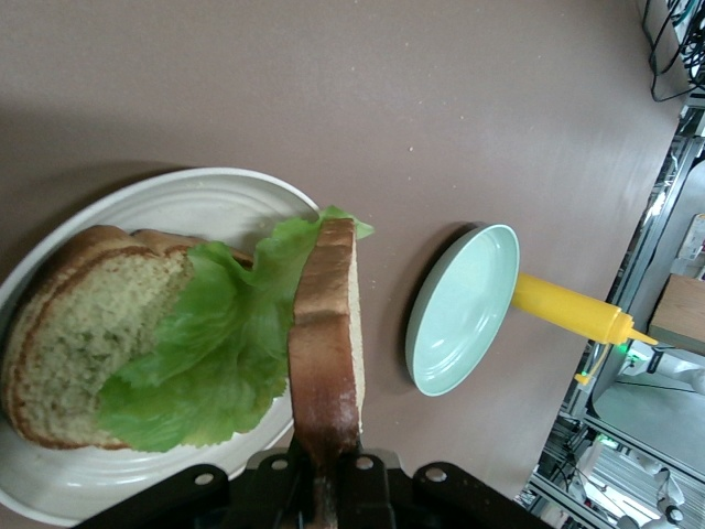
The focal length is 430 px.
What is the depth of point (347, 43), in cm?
25.7
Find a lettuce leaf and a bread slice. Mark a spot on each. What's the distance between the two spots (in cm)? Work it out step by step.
Lettuce leaf: pixel (208, 353), depth: about 20.3 cm
Bread slice: pixel (84, 331), depth: about 18.3 cm
Offset across the image: about 4.9 cm
Depth offset = 20.3 - 18.3 = 2.0 cm
Straight-line distance = sqrt(offset across the image^2 + depth offset^2) = sqrt(4.9^2 + 2.0^2) = 5.3 cm
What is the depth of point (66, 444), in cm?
19.8
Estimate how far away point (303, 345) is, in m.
0.12
